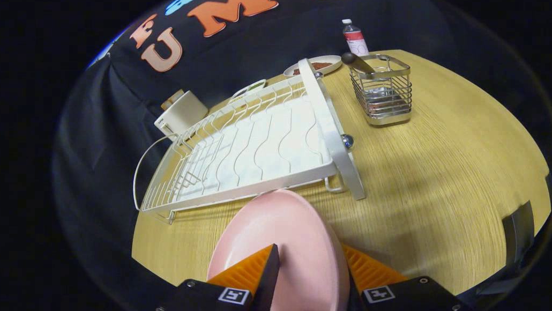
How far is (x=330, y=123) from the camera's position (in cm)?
11.1

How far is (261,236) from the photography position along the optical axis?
15.9 cm

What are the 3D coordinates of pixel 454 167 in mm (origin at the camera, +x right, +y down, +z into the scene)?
(194, 6, 117)

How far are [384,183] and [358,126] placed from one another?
0.373 ft

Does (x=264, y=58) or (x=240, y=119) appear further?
(x=264, y=58)

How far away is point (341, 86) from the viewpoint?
348mm

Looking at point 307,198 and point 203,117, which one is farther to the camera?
point 203,117

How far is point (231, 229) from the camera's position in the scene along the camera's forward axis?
0.607 ft

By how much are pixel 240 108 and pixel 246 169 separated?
0.307 metres

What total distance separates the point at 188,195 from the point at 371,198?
1.072ft

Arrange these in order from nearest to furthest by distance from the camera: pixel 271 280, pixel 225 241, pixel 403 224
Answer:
pixel 271 280, pixel 403 224, pixel 225 241

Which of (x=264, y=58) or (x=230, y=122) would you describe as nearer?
(x=230, y=122)

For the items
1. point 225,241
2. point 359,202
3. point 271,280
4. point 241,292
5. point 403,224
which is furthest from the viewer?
point 225,241

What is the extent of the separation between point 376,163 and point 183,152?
0.494 metres

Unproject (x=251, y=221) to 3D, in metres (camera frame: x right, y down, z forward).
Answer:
(-0.030, 0.082, 0.180)

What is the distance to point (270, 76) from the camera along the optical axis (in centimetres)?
70.7

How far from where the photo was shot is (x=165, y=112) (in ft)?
1.666

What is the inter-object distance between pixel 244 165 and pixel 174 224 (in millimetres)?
214

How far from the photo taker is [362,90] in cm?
18.7

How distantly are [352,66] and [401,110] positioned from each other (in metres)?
0.125

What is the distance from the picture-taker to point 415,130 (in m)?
0.179

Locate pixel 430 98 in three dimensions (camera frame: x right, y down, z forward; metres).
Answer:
(0.256, -0.129, 0.200)

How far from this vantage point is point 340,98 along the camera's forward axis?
309 mm
